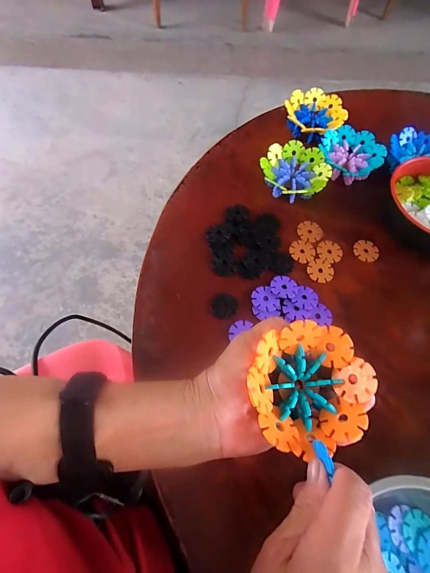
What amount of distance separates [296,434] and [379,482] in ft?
0.333

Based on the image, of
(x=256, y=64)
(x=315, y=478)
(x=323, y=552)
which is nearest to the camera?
(x=323, y=552)

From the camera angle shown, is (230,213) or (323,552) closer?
(323,552)

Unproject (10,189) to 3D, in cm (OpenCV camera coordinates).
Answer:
(-68.4, -32.9, 106.9)

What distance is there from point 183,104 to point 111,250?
71.3 cm

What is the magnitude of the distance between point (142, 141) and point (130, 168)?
0.129m

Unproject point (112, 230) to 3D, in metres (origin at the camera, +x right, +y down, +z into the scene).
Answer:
(-0.334, -0.185, 1.032)

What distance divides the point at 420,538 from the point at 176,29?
1.852 m

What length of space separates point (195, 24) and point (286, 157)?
146.1 cm

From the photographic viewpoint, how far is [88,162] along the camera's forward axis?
3.763 feet

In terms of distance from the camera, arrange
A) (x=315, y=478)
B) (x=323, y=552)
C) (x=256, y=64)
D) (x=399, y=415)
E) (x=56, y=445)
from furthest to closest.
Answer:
(x=256, y=64), (x=399, y=415), (x=56, y=445), (x=315, y=478), (x=323, y=552)

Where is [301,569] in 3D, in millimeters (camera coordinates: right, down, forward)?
(42, 136, 151)

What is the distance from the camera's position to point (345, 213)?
42.2 centimetres

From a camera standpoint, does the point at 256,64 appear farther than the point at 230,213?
Yes

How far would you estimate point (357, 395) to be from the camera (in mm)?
218

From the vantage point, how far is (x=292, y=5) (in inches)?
56.05

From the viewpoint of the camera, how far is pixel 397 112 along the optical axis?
1.590ft

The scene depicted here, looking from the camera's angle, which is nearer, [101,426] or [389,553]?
[101,426]

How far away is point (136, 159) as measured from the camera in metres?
1.160

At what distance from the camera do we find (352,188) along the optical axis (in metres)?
0.434

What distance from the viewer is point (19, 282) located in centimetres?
94.1

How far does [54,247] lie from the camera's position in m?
1.006

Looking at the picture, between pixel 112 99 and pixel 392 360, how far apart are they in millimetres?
1429
